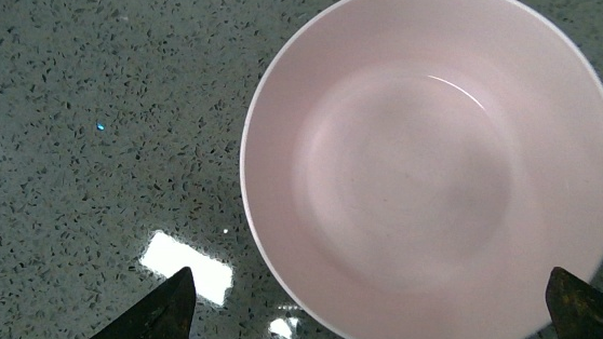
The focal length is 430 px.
* **Euclidean distance to the bowl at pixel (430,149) from fingertips:** 91 millimeters
